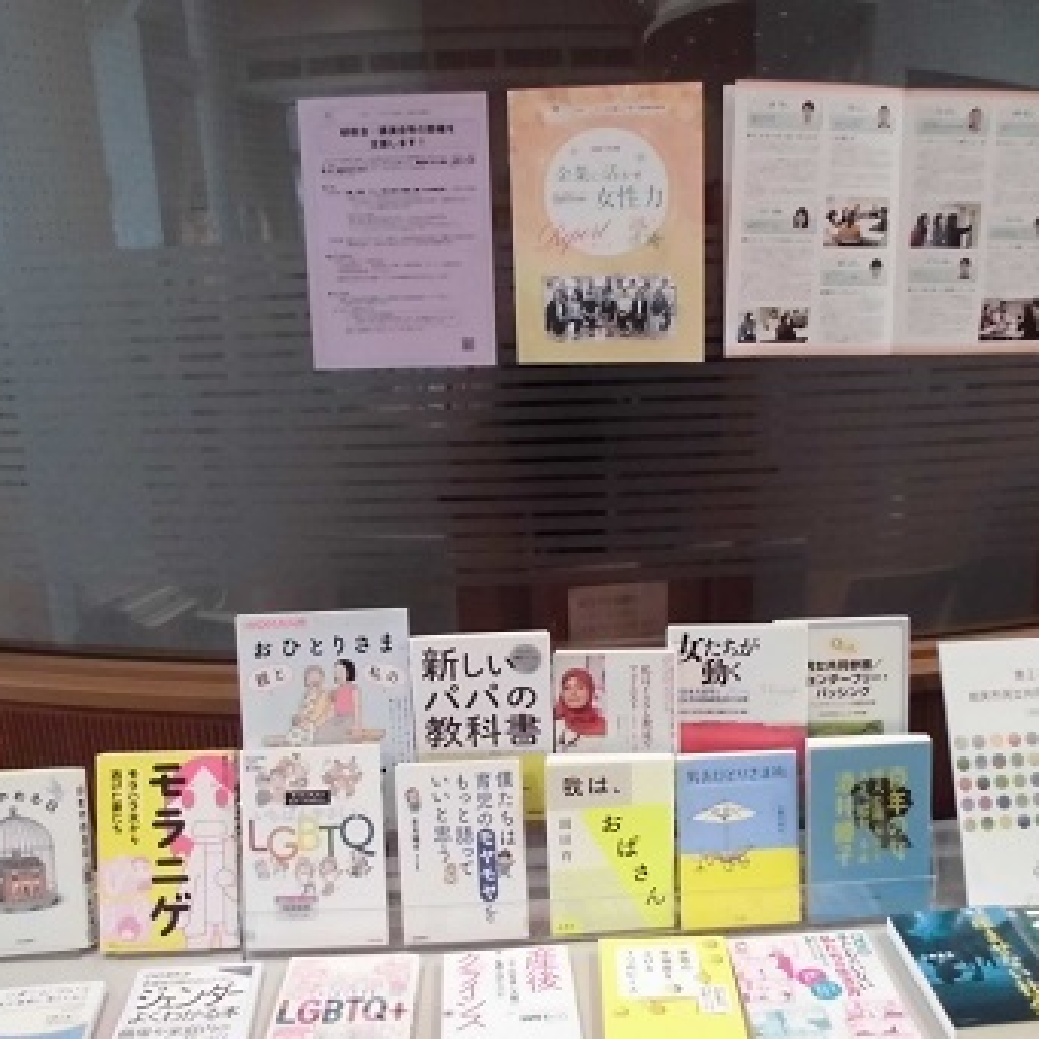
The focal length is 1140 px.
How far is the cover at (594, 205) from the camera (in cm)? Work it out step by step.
Opposite edges: (605, 85), (605, 363)
Physical span ≈ 31.2 cm
Apparent span = 363 - 85 = 278 px
Depth = focal length * physical span / apparent span = 1140 * 31.2 / 278 = 127.9 cm
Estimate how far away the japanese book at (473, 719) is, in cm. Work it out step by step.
Opposite edges: (528, 630), (528, 819)
Physical span ≈ 20.7 cm
Apparent span = 819 - 630 = 189 px
Depth = focal length * physical span / apparent span = 1140 * 20.7 / 189 = 124.9 cm
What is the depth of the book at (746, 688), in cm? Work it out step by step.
Opposite edges: (675, 687), (808, 687)
Physical span ≈ 14.3 cm
Apparent span = 808 - 675 = 133 px
Depth = focal length * physical span / apparent span = 1140 * 14.3 / 133 = 122.6 cm
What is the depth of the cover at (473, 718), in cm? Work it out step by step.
Opposite edges: (528, 631), (528, 820)
Physical span ≈ 20.7 cm
Apparent span = 820 - 631 = 189 px
Depth = focal length * physical span / apparent span = 1140 * 20.7 / 189 = 124.9 cm
